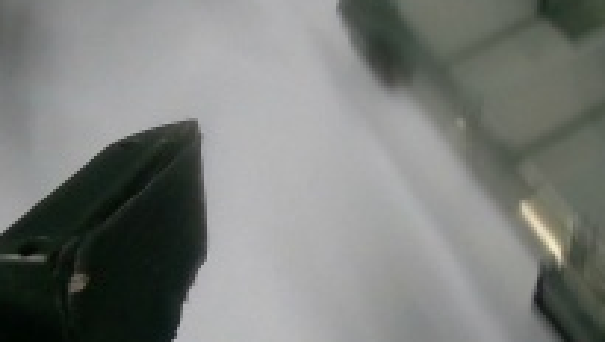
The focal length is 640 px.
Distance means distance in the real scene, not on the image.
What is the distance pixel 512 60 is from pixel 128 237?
0.606 feet

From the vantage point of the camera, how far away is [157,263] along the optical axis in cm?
8.2

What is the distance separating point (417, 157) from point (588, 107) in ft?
0.20

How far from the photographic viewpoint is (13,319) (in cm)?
6.8

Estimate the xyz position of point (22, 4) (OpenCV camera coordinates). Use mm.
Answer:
(-123, -75, 302)

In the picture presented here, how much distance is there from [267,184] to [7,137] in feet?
0.35

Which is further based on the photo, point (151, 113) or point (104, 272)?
point (151, 113)

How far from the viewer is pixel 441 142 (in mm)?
216

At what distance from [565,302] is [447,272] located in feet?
0.14

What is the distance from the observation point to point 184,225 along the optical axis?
3.45 inches

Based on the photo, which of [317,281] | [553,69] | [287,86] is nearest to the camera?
[553,69]

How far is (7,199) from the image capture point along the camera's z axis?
243mm

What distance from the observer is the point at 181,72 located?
10.20 inches

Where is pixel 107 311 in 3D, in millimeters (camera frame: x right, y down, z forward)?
(-20, 15, 73)

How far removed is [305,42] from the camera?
0.26 metres

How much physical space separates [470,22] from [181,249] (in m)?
0.17

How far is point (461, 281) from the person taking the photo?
0.19 metres

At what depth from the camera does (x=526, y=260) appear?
187mm

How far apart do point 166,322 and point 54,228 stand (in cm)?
2.2

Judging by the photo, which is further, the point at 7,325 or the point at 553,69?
the point at 553,69

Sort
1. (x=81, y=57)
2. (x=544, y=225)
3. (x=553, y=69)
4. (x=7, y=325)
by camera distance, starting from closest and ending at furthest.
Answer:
(x=7, y=325) → (x=544, y=225) → (x=553, y=69) → (x=81, y=57)

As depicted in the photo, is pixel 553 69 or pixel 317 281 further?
pixel 317 281

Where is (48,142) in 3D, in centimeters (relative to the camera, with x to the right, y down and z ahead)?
(-9.2, -1.1, 25.3)
